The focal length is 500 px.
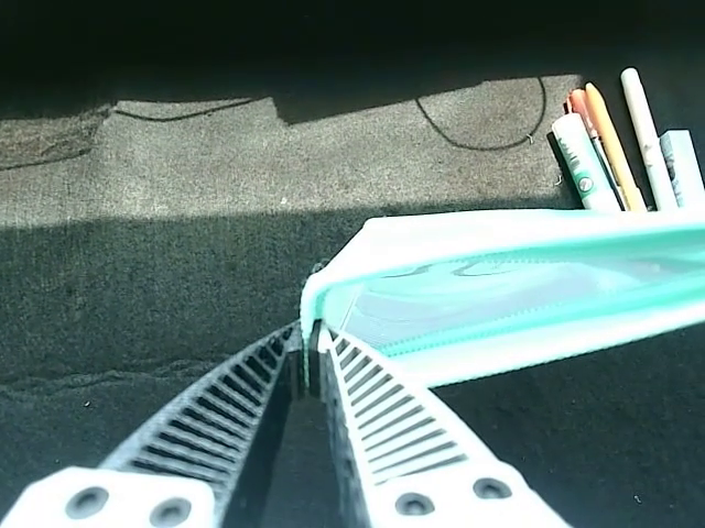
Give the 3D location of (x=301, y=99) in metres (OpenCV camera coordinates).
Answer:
(-0.040, -0.125, 0.377)

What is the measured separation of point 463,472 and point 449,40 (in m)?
0.374

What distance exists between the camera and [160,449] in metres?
0.087

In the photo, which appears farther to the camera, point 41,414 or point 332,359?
point 41,414

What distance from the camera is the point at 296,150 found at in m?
0.364

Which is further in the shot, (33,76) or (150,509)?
(33,76)

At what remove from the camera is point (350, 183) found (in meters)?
0.354

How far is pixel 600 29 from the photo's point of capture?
0.383 m

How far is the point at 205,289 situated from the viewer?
33.3cm

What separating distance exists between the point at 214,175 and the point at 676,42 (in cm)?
36.5

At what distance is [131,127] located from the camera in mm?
374

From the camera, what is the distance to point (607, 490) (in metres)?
0.292

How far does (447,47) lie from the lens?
38.5cm

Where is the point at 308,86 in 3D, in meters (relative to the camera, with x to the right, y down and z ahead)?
(-0.034, -0.136, 0.380)

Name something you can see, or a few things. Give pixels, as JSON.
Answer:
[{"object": "pouch", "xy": [507, 298]}]

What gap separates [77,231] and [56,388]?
0.107 m

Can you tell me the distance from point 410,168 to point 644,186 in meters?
0.161

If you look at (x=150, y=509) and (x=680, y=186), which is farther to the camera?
(x=680, y=186)
